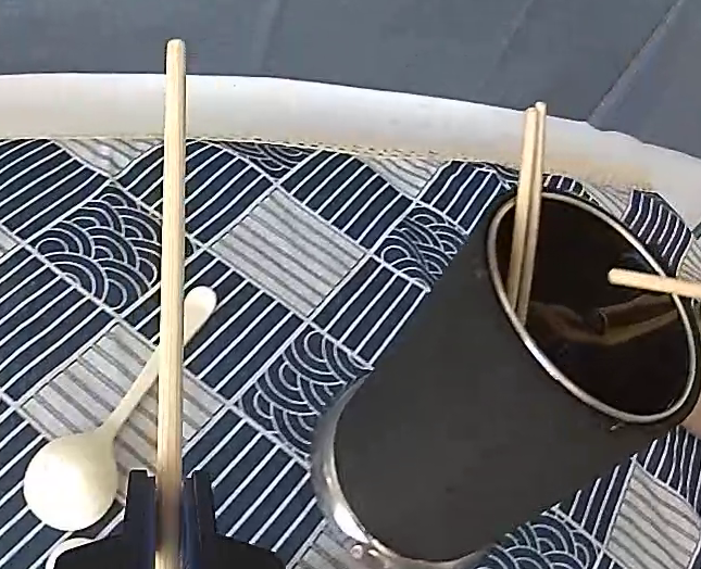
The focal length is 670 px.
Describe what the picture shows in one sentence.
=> A gripper holds a thin wooden stick above a patterned blue and white cloth, next to a tilted dark cylindrical container with more sticks in it and a pale spoon lying on the cloth.
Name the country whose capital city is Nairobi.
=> Kenya
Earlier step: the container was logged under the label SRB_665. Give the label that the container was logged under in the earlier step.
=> SRB_665
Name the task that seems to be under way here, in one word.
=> Sorting
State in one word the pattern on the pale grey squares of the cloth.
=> Stripes
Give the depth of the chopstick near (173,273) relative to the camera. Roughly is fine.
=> 139 mm
